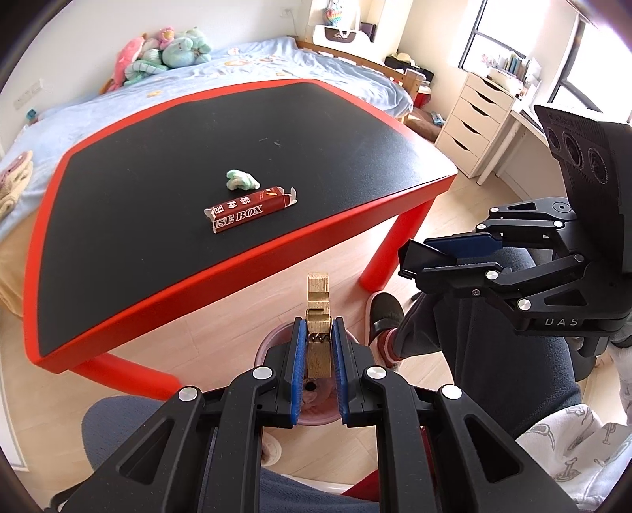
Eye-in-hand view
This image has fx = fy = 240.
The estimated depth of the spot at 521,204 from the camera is 136 millimeters.
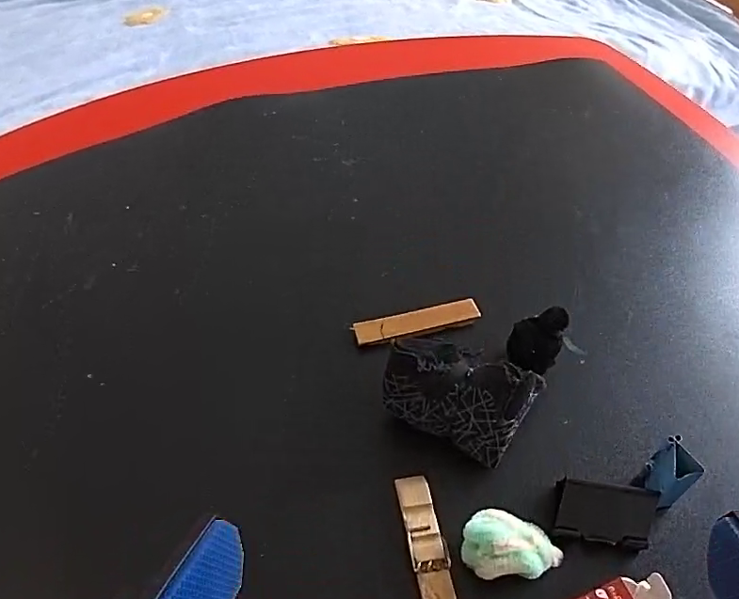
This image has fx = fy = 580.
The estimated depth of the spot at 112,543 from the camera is 198 millimeters.
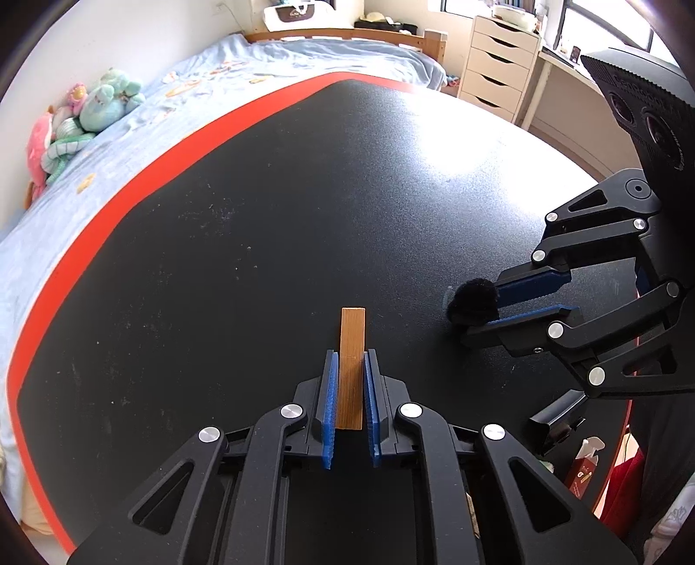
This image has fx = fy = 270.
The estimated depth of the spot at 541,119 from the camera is 1203 millimeters.
